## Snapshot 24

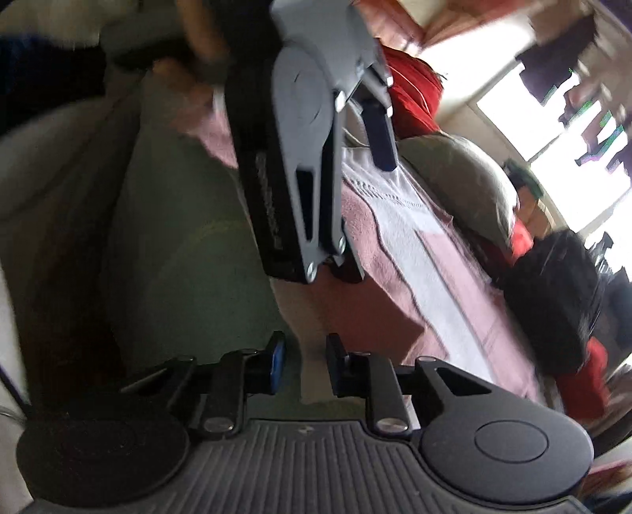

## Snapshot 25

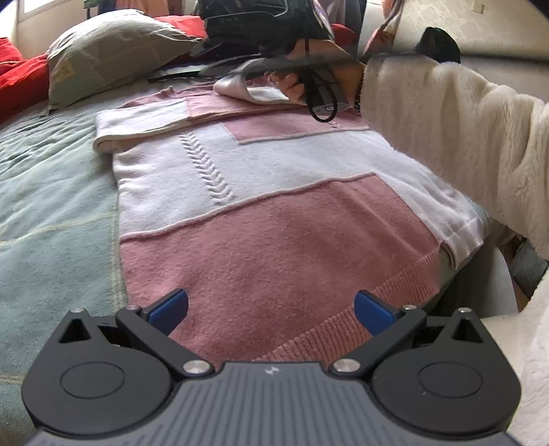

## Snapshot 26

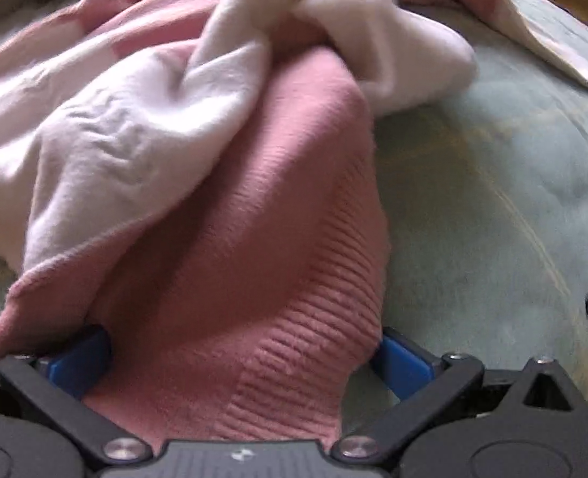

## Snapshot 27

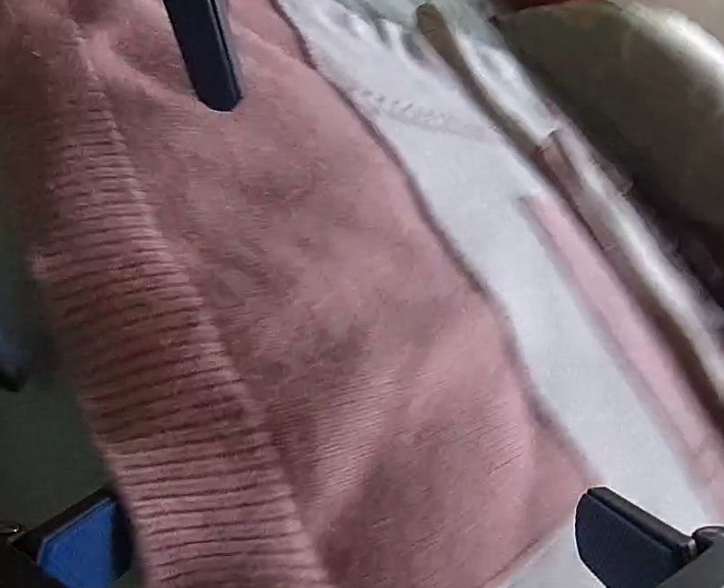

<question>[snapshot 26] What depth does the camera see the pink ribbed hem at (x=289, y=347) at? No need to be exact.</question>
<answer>12 cm</answer>
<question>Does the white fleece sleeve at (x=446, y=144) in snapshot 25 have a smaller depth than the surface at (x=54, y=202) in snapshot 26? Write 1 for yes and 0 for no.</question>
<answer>0</answer>
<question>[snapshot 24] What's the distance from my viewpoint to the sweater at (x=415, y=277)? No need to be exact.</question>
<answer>30 cm</answer>
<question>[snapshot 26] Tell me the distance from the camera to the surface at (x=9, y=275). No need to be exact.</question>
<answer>15 cm</answer>
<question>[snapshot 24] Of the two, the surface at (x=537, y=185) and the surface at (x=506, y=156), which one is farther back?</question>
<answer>The surface at (x=506, y=156)</answer>
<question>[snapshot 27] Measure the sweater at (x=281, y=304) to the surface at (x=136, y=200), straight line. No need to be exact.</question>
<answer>5 cm</answer>
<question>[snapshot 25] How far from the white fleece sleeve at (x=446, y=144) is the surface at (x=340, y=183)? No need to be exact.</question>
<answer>12 cm</answer>
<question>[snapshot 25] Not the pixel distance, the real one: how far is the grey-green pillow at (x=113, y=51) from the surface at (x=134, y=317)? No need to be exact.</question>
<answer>70 cm</answer>
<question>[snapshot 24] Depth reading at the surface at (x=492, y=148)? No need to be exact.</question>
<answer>208 cm</answer>
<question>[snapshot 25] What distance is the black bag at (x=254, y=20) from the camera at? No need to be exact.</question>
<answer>23 cm</answer>
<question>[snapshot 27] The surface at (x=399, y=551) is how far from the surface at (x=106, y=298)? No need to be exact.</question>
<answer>10 cm</answer>
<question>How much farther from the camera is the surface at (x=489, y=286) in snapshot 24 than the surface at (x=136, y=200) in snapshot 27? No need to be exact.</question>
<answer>37 cm</answer>
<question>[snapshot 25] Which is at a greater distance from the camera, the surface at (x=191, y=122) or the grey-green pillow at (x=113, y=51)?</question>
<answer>The grey-green pillow at (x=113, y=51)</answer>
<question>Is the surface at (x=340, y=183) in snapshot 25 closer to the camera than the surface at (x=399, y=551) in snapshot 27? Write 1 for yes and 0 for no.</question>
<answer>0</answer>
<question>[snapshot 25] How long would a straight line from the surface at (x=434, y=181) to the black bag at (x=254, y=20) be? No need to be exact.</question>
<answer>34 cm</answer>
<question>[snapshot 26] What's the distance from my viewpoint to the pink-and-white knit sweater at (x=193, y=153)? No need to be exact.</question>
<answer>13 cm</answer>
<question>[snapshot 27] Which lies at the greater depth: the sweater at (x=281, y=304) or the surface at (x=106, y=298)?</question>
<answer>The sweater at (x=281, y=304)</answer>
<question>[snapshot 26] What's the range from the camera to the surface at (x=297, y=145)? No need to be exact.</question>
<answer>14 cm</answer>
